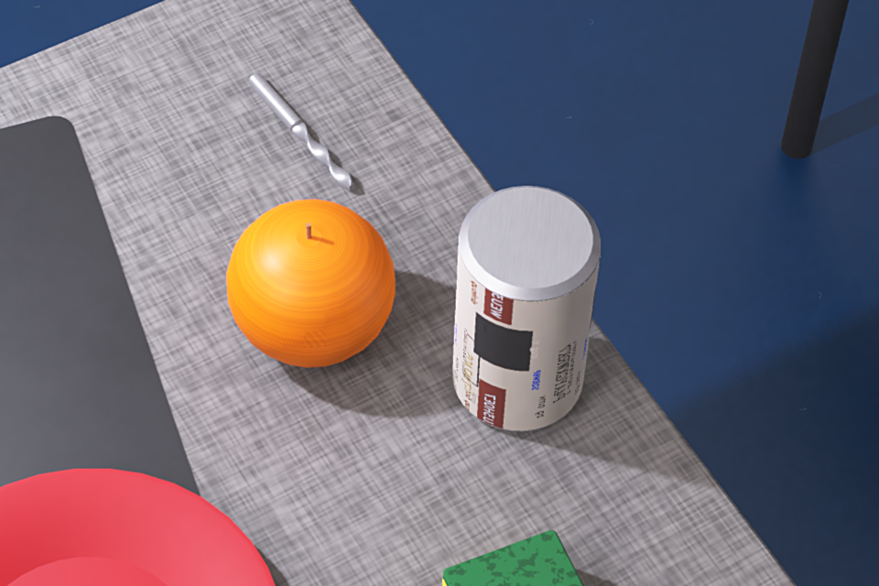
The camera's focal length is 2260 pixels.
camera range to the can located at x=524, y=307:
103.5 cm
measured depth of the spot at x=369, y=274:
110.2 cm
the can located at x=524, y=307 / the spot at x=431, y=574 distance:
14.3 cm
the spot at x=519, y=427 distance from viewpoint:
112.0 cm
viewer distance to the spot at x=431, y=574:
108.1 cm
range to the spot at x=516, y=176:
199.2 cm
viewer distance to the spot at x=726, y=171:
199.9 cm
